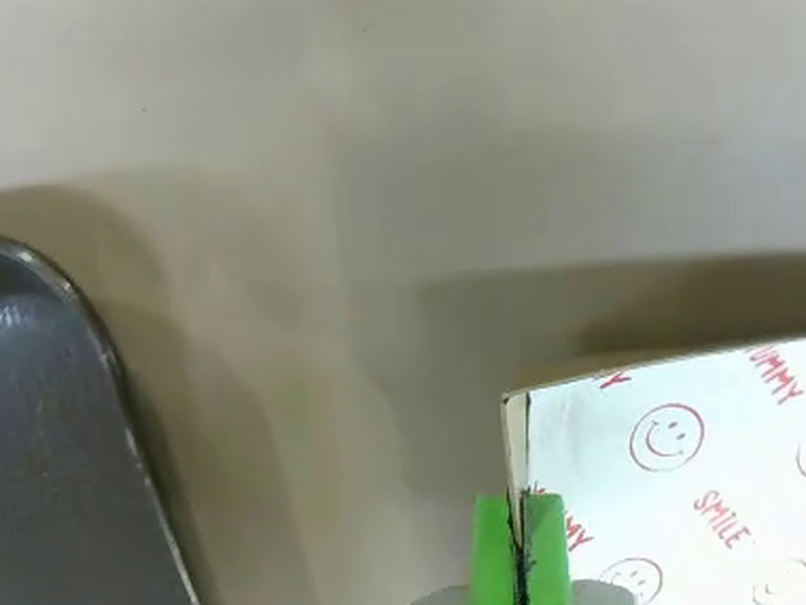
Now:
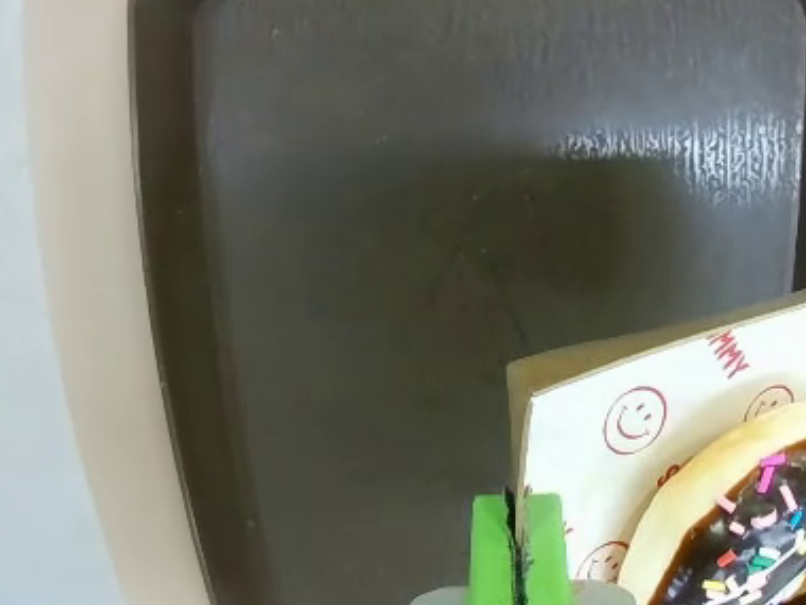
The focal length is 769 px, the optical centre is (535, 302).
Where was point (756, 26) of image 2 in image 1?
[48, 368]
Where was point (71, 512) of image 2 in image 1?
out of view
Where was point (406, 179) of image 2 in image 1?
out of view
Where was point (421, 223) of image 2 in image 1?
out of view
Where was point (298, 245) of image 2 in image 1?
out of view
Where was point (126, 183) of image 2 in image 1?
out of view
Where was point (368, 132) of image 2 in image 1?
out of view
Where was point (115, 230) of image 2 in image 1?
out of view
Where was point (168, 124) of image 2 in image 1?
out of view
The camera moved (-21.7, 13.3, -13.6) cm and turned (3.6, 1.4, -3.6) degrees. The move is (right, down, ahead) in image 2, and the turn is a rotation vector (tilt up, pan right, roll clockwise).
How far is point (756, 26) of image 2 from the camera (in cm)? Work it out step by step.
In image 1: (48, 368)
Lens distortion: too large to triangulate
Depth by eye: about 29.6 cm
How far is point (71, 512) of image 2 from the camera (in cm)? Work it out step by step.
In image 1: out of view, so can't triangulate
Depth by eye: about 33.9 cm
